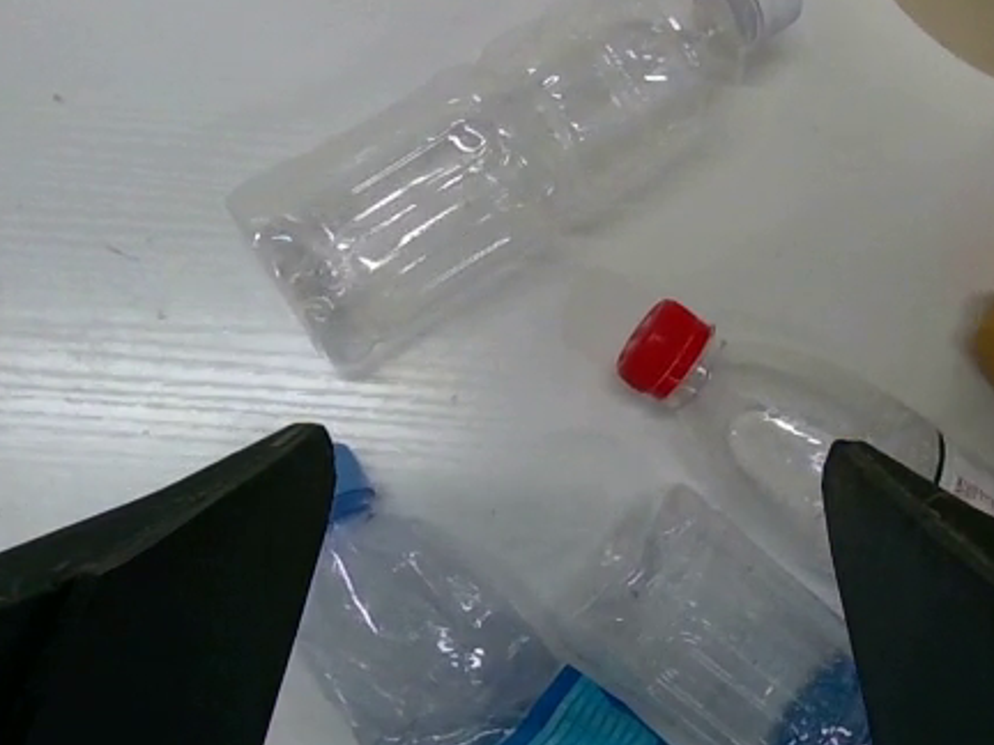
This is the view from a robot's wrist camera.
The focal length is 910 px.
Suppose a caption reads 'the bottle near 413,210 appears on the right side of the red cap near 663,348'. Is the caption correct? no
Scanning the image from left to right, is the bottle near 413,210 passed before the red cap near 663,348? yes
